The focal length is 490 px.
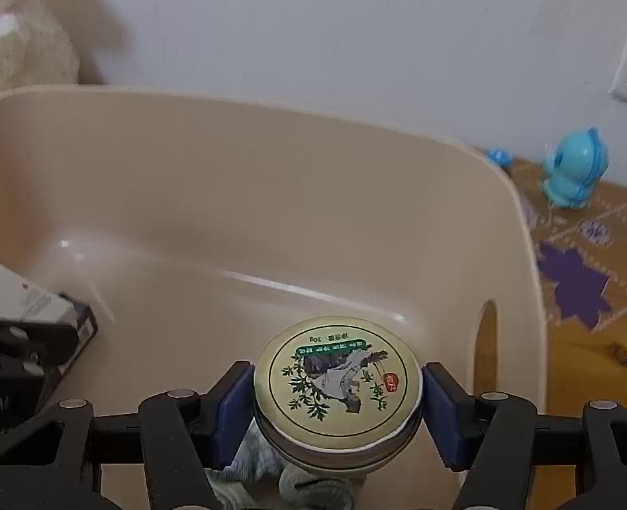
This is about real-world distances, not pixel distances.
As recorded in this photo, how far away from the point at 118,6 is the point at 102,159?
242mm

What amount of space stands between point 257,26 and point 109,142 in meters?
0.21

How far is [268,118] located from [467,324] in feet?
0.45

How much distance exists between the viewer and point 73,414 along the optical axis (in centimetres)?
8.4

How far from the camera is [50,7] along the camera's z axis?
0.42 metres

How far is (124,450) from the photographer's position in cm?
8.6

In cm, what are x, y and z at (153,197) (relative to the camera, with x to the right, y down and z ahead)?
(-9.4, -3.4, 28.0)

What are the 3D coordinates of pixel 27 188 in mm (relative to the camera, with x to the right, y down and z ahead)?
(-187, -43, 282)

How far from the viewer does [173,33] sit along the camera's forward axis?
16.62 inches

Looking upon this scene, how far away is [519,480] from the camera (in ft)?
0.21

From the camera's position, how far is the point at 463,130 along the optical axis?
1.407ft

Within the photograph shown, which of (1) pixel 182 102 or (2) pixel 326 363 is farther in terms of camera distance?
(1) pixel 182 102

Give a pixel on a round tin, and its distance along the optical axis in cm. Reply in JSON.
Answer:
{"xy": [337, 388], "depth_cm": 12.8}

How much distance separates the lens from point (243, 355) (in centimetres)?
26.5

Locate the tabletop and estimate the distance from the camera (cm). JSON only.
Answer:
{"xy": [609, 325], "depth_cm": 29.2}

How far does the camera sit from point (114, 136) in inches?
10.10

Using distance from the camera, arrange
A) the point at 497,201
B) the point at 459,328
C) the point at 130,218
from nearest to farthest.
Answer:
the point at 497,201, the point at 459,328, the point at 130,218

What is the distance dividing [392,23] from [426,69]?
5.1cm

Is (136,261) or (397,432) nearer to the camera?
(397,432)
